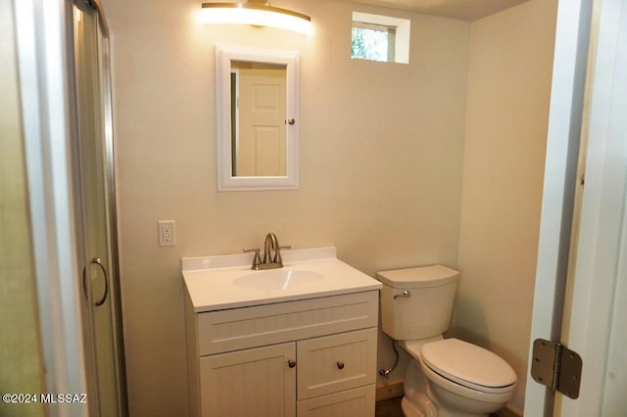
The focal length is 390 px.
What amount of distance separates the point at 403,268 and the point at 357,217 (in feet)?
1.47

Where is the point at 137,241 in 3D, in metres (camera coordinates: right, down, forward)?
(-0.80, 0.15, 1.79)

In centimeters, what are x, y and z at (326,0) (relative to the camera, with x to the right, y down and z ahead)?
(7, -105, 198)

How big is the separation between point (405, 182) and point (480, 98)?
66 cm

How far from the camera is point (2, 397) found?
622 mm

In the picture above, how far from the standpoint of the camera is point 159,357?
1878mm

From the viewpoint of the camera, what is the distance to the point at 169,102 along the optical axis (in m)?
1.78

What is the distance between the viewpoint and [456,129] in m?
2.38

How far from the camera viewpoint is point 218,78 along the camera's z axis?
1.83 metres

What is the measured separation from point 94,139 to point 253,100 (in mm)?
868

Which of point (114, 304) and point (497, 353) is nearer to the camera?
point (114, 304)

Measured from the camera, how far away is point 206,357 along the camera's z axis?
1474 mm

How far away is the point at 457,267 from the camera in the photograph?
2498 millimetres

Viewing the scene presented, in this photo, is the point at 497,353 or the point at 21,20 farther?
the point at 497,353

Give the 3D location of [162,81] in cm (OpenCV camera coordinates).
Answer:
(-68, -57, 175)

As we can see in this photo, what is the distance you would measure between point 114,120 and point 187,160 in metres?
0.34

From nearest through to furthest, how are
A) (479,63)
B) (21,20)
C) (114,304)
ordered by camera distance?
(21,20), (114,304), (479,63)

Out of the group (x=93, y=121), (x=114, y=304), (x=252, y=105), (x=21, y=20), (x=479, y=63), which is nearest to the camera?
(x=21, y=20)

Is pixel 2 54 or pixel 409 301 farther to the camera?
pixel 409 301

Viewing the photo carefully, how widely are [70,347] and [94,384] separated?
15.3 inches

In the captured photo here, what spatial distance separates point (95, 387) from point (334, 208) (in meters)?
1.43

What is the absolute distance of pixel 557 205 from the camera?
0.65 metres

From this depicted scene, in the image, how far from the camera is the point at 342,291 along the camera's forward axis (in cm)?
165
